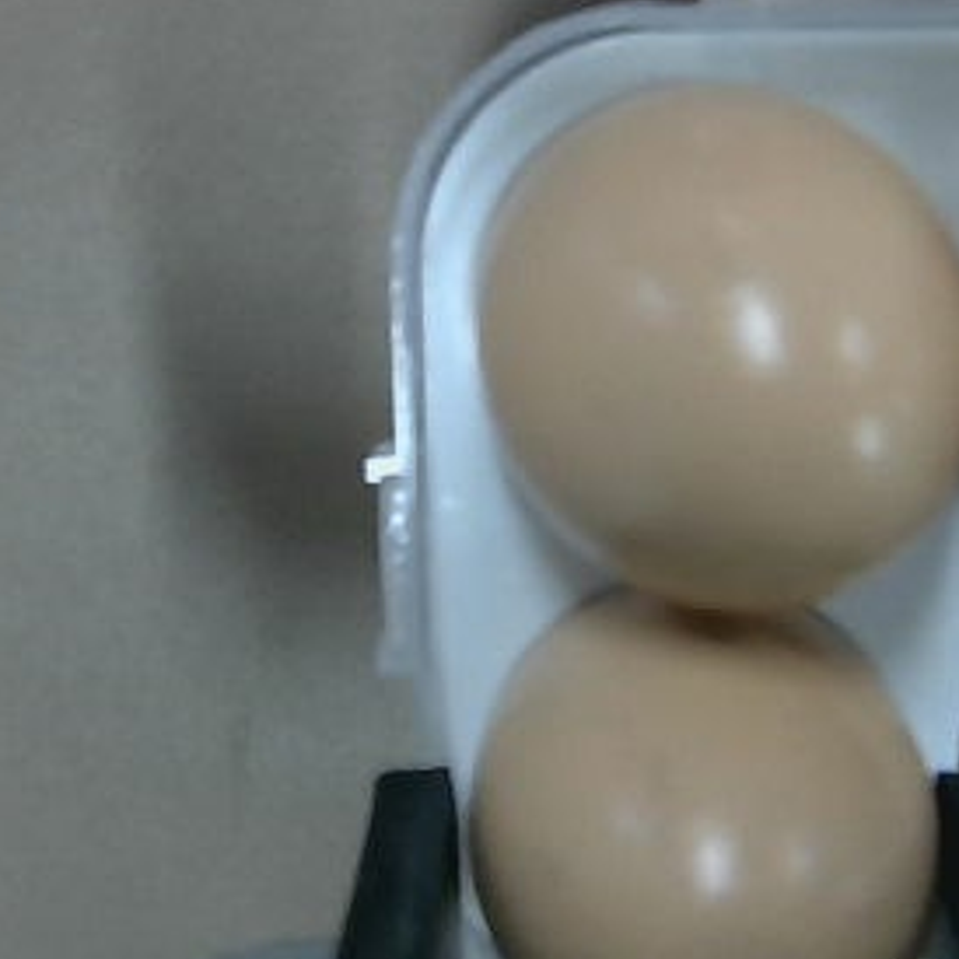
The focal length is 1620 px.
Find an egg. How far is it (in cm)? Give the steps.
Position in the image: (705, 841)
Edges: (471, 823), (932, 888)
Size in the image = √((932 - 471)² + (888 - 823)²) = 466 px
Actual size ≈ 3.9 cm
Depth = focal length × actual size / size in the image = 1620 × 3.9 / 466 = 13.6 cm
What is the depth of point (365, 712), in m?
0.191
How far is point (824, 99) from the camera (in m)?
0.140
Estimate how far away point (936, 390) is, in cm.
12.2
